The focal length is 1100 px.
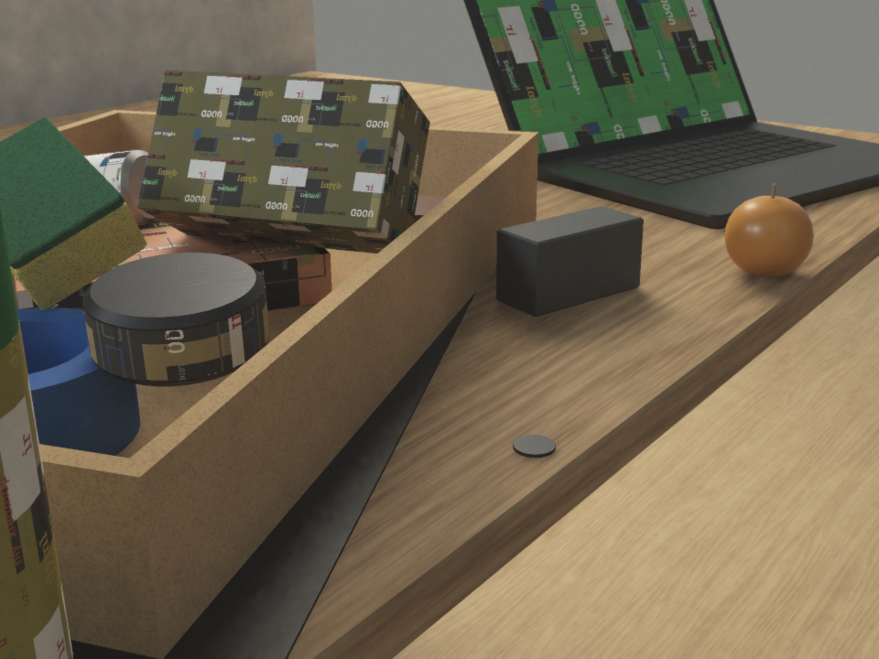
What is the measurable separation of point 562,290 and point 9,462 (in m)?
0.486

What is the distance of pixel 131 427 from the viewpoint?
55.1cm

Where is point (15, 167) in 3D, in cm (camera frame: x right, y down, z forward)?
(-23.7, -9.1, 61.5)

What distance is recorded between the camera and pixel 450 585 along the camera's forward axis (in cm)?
46.7

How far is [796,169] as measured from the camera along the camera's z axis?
1.048 meters

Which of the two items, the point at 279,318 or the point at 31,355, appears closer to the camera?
the point at 31,355

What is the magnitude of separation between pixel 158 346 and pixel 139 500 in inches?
4.99

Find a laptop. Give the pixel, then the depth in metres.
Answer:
[652,109], 1.184 metres

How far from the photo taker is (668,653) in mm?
1839

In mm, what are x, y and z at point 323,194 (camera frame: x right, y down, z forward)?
(-71, -82, 670)

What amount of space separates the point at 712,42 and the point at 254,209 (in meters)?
0.765

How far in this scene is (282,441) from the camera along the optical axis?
18.89 inches

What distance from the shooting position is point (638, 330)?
699mm

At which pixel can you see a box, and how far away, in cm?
(286, 159), 68.1 cm

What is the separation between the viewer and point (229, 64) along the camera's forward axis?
1612 millimetres

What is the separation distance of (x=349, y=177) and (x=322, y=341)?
185mm

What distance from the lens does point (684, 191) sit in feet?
3.200

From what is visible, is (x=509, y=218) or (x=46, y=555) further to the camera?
(x=509, y=218)

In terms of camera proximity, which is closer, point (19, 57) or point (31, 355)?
point (31, 355)
